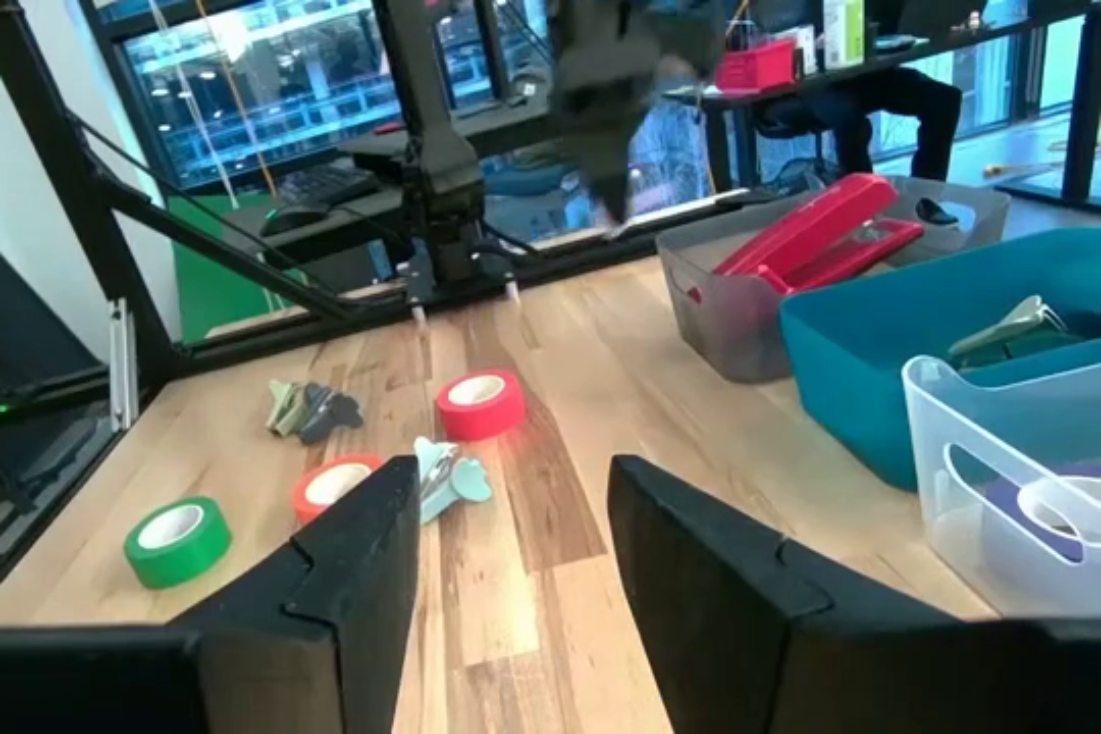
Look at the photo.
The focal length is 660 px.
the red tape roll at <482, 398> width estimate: 0.061 m.
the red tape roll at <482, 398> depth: 0.490 m.
